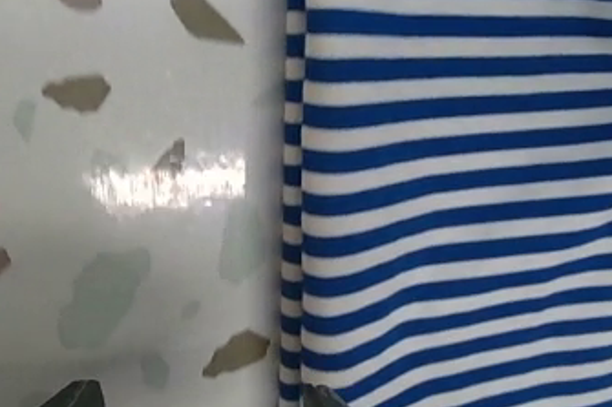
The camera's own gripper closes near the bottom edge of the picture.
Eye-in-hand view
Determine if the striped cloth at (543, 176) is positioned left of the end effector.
nope
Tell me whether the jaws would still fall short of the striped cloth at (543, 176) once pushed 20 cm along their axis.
nope
